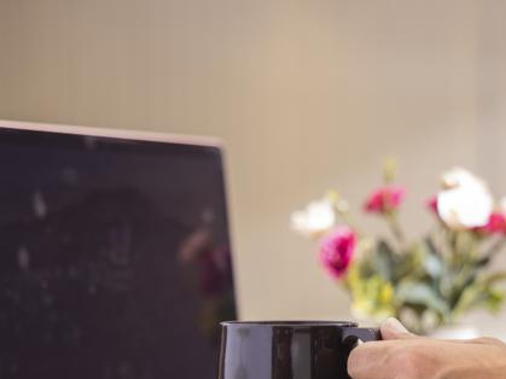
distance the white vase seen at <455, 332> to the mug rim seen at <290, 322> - 0.7 m
